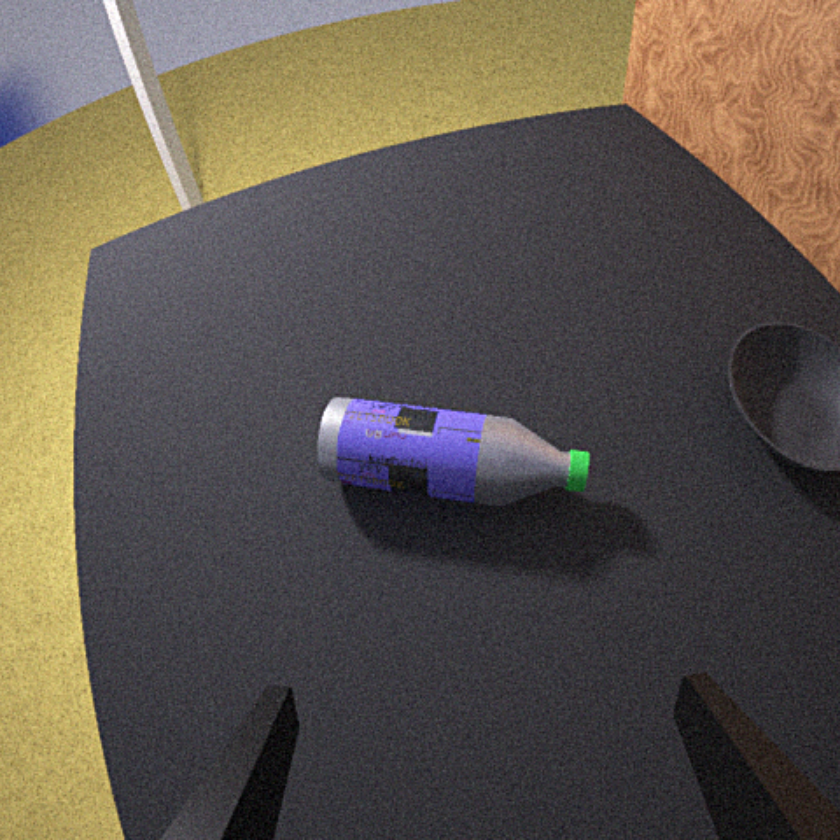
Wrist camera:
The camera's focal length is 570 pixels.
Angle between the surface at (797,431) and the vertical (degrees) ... 90°
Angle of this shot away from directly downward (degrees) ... 33°
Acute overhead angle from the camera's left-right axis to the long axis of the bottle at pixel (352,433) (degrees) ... 12°
